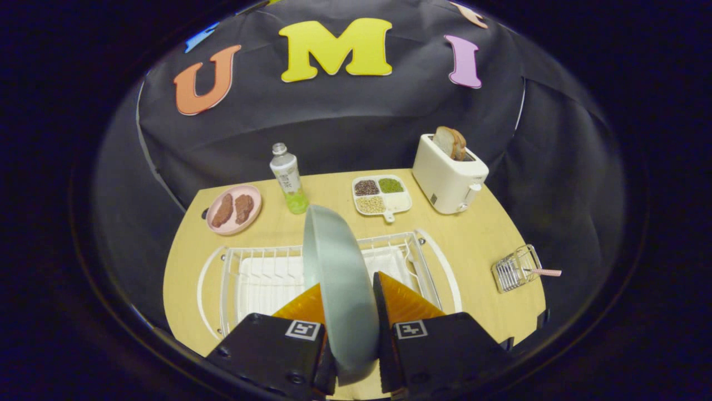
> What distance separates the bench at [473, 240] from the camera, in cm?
43.8cm
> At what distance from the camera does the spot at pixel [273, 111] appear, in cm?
45.5cm
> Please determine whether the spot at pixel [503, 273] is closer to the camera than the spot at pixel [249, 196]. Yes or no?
yes
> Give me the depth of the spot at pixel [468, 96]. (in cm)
47.8cm
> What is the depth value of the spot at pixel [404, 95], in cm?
48.5cm
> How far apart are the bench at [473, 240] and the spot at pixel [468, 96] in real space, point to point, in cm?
61.8cm
